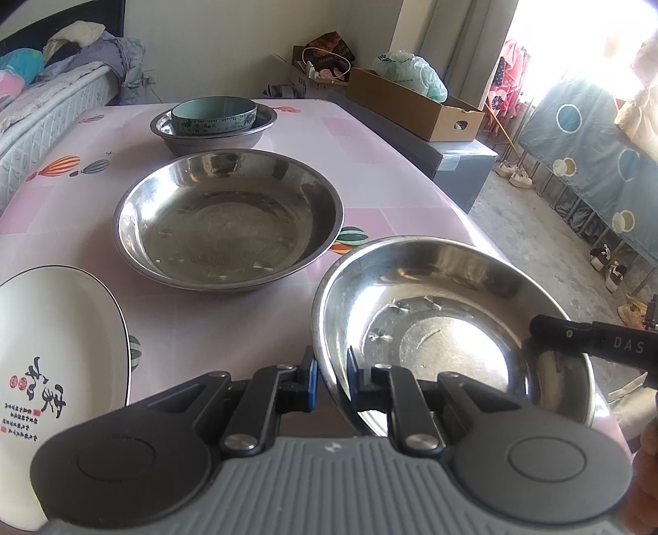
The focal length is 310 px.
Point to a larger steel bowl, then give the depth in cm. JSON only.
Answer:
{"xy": [228, 224], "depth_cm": 26.3}

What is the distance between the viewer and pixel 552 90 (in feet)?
4.578

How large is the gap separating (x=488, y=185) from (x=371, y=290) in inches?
72.74

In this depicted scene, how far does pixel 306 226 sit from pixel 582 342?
0.794 feet

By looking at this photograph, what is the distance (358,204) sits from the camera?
1.083ft

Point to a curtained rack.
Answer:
[584,165]

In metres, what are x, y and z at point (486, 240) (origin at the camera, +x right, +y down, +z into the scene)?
(0.186, -0.049, 0.332)

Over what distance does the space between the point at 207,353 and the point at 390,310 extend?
0.124m

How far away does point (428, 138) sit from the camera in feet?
2.489

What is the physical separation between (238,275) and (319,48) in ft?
5.552

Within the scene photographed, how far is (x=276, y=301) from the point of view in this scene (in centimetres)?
22.4

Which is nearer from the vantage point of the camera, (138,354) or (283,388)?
(283,388)

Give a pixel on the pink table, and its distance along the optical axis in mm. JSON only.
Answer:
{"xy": [370, 165], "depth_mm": 403}

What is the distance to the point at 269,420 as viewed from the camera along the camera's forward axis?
6.9cm

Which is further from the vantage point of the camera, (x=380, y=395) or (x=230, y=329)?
(x=230, y=329)

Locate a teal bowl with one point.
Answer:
[214,113]

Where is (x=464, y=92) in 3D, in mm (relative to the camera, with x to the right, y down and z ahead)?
(594, -844, 1089)

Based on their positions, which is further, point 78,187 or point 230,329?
point 78,187

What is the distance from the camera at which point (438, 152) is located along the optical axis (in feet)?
2.421

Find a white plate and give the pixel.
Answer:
[54,354]

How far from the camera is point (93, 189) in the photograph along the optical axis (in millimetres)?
271

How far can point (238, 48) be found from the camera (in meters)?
1.336
